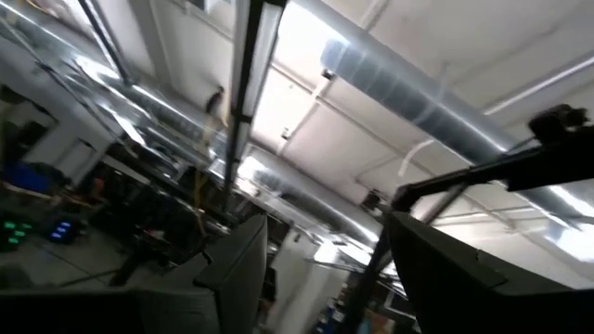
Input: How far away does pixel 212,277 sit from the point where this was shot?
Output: 0.06 metres.
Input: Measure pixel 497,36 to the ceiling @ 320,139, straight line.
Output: 2.29 metres.
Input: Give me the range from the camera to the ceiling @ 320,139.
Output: 3.79 metres.
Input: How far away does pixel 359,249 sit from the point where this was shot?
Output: 5.46 metres.
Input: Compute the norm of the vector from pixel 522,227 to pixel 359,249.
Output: 2.75 metres.
